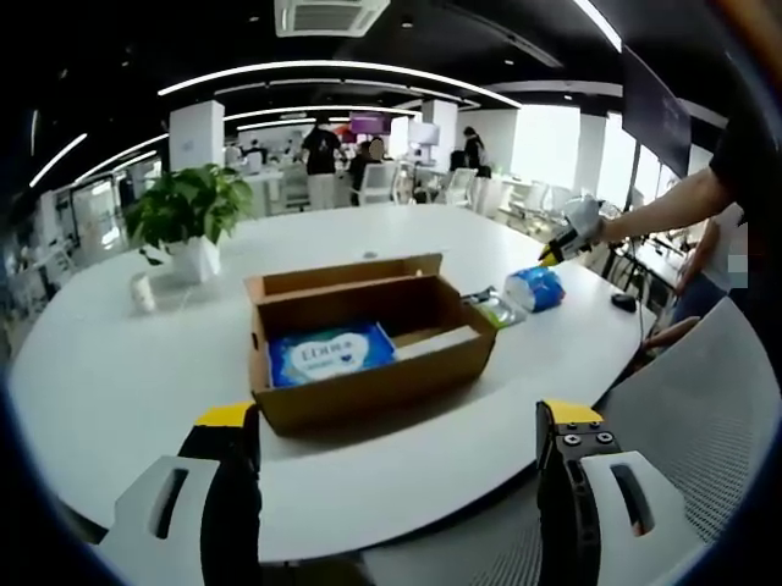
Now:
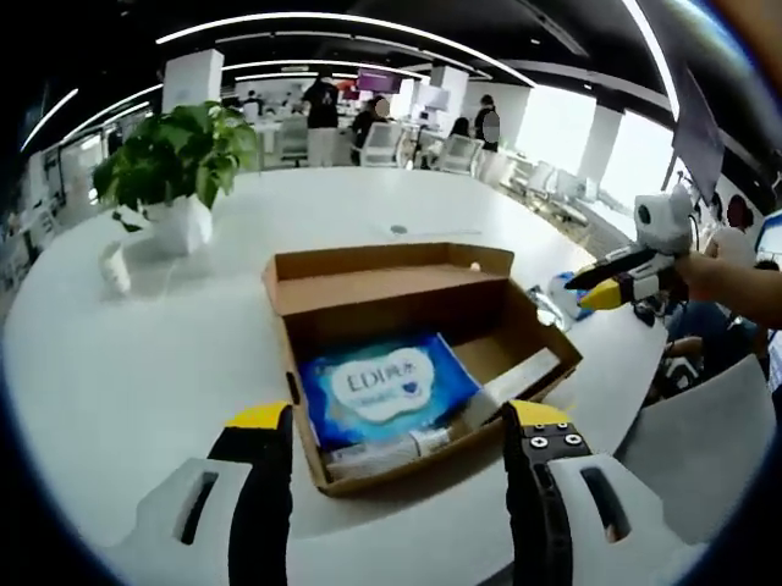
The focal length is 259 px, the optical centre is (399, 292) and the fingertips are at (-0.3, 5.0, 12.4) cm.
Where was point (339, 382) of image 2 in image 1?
[296, 355]
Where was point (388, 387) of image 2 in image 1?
[330, 357]
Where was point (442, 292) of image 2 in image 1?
[377, 287]
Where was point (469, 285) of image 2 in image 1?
[400, 281]
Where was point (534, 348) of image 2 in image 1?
[455, 326]
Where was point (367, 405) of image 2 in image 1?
[312, 369]
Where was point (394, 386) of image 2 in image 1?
[334, 357]
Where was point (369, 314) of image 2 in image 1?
[323, 308]
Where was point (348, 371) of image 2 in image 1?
[304, 348]
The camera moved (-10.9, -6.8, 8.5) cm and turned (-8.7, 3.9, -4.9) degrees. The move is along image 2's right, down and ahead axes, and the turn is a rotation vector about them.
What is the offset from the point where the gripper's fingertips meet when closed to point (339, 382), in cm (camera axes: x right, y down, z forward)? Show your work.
Same point in image 1: (296, 355)
Lens distortion: small
With the camera's turn undone = (296, 355) rotated by (8.7, -3.9, 4.9) degrees = (274, 306)
Disparity in y = 306 - 382 = -76 px
Pixels from centre = 306 - 292 = 14 px
Depth = (focal length · move down - pixels from centre · move ahead) / disparity = (259 · (-6.8) - 14 · 8.5) / (-76) = (-1761.2 - 119) / (-76) = -1880.2 / (-76) = 24.7 cm
Right of the camera ≈ -6.1 cm
Down from the camera ≈ 9.2 cm
From the fingertips = (right, down, depth) - fingertips = (-6.1, 9.2, 24.7) - (-0.3, 5.0, 12.4) = (-5.8, 4.2, 12.3) cm
Between the fingers? no
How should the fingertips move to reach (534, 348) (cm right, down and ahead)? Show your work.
Same point in image 1: (455, 326)
Lens distortion: too large to triangulate
Depth ≈ 29.9 cm
Right of the camera ≈ 17.6 cm
Down from the camera ≈ 7.4 cm
From the fingertips = (right, down, depth) - fingertips = (17.6, 7.4, 29.9) - (-0.3, 5.0, 12.4) = (17.9, 2.4, 17.5) cm
Between the fingers? no
